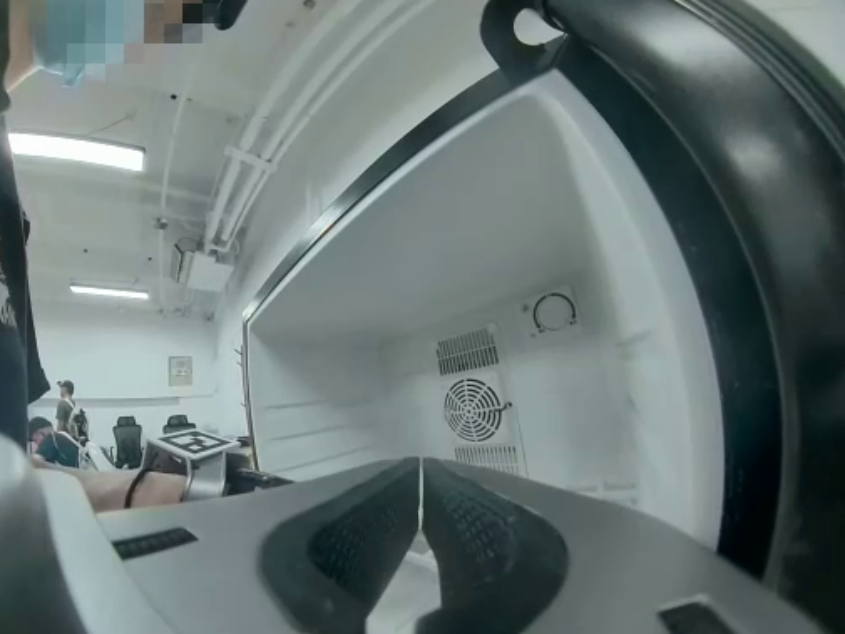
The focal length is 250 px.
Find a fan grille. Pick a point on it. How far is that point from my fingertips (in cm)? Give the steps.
Where the fingertips would meet: at (408, 449), depth ≈ 10.7 cm
Fan grille: at (476, 407), depth ≈ 30.2 cm
Ahead = object depth - fingertip depth = 30.2 - 10.7 = 19.5 cm
Right of the fingertips ≈ 7.0 cm
Down from the fingertips ≈ 4.2 cm
Total distance = √(ahead² + right² + down²) = √(19.5² + 7.0² + 4.2²) = 21.1 cm
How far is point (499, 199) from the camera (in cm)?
14.1
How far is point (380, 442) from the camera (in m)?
0.389
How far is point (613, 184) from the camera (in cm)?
6.4
